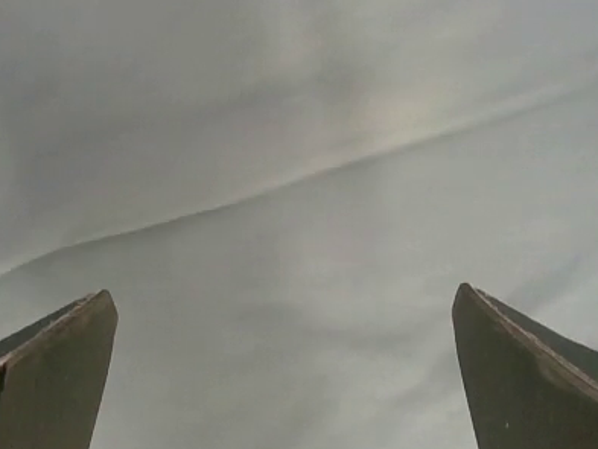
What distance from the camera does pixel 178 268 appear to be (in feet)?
0.882

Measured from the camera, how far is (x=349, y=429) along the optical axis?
0.300 meters

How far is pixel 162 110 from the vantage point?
261mm

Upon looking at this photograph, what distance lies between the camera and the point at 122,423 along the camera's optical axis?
0.878 feet

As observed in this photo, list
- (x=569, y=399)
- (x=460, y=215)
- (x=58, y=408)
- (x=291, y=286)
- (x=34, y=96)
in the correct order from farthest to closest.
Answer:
1. (x=460, y=215)
2. (x=291, y=286)
3. (x=34, y=96)
4. (x=58, y=408)
5. (x=569, y=399)

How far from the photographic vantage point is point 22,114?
245 mm

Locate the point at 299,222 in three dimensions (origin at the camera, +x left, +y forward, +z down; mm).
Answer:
(0, 283, -1)

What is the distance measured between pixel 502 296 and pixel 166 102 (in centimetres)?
19.9

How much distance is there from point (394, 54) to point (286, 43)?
5.4 centimetres

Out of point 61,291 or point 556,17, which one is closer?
point 61,291

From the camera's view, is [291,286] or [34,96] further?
[291,286]

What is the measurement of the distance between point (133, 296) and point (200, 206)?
1.96 inches

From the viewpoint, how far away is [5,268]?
0.248m

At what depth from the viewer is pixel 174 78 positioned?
0.856ft

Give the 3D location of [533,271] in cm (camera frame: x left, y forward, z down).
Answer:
(-12.6, 32.3, 2.6)

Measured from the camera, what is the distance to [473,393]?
0.136m

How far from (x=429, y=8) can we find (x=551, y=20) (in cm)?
7.1

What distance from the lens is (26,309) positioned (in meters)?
0.252

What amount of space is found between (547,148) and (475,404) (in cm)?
22.1

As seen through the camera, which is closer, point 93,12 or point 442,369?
point 93,12

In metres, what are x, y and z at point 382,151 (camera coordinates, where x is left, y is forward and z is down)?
(-0.041, 0.292, -0.036)

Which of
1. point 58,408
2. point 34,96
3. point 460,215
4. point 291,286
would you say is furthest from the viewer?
point 460,215

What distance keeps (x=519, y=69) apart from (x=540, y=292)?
0.120 meters
